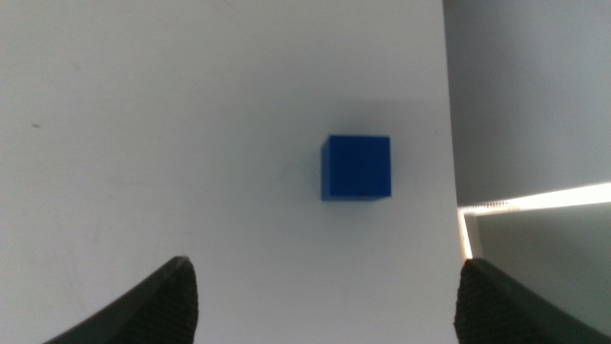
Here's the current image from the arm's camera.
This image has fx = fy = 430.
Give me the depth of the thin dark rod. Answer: There isn't a thin dark rod in this view.
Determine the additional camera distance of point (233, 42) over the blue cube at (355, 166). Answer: Point (233, 42) is more remote from the camera than the blue cube at (355, 166) by 2.6 inches.
